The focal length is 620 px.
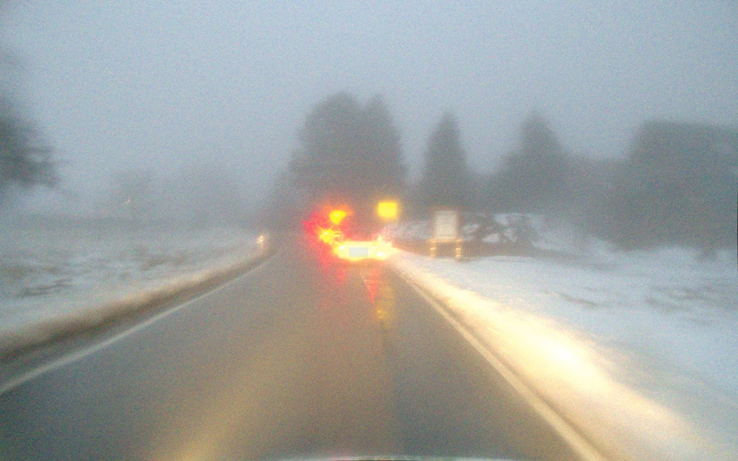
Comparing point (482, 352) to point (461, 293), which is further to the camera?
point (461, 293)

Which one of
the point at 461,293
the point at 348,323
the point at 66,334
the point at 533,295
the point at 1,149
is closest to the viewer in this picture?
the point at 66,334

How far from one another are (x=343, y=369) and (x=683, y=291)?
13.9m

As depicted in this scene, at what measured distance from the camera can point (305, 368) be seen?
22.3 ft

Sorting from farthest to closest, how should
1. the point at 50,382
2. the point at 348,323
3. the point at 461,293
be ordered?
the point at 461,293 > the point at 348,323 > the point at 50,382

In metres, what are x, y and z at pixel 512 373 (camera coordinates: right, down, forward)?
(1.51, 1.53, 6.80)

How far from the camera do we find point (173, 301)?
12.9m

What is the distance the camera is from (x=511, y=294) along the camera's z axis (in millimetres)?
14254

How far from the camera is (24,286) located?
15.7 m

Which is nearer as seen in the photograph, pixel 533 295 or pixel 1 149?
pixel 533 295

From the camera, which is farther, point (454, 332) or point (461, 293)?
point (461, 293)

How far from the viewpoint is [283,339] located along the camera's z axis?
332 inches

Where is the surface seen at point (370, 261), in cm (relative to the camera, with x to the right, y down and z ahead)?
(-18, 126, 2399)

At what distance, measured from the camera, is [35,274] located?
1819 cm

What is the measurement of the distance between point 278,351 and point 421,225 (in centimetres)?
2707

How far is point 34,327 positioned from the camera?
8.45 meters

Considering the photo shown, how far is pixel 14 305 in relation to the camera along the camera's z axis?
36.9 feet

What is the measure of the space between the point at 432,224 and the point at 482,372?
21547 mm

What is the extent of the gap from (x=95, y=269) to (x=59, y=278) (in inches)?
184

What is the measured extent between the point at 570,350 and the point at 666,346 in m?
2.09

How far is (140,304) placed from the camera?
1213 centimetres

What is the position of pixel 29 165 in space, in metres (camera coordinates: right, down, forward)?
(-9.27, -1.57, 16.64)

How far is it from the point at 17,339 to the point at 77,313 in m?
1.98
